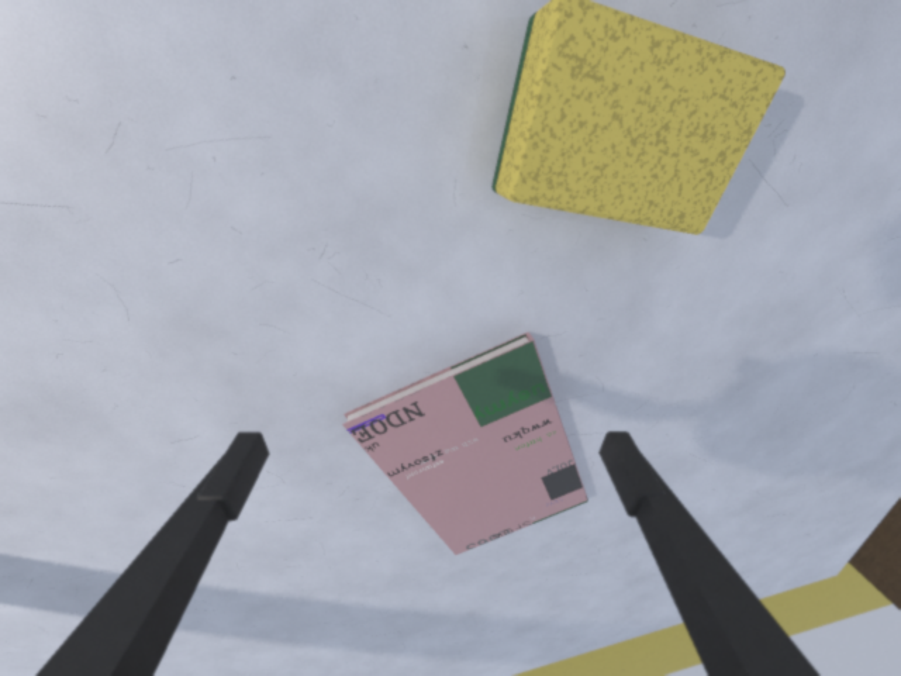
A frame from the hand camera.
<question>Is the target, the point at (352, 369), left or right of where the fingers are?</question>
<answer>left</answer>
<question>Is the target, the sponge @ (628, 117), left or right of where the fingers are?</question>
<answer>right</answer>
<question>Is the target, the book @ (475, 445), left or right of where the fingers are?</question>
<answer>right</answer>
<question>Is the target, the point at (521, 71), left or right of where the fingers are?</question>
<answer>right</answer>
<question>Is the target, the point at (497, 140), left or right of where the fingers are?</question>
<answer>right</answer>
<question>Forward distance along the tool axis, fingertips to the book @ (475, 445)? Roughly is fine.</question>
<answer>8cm</answer>
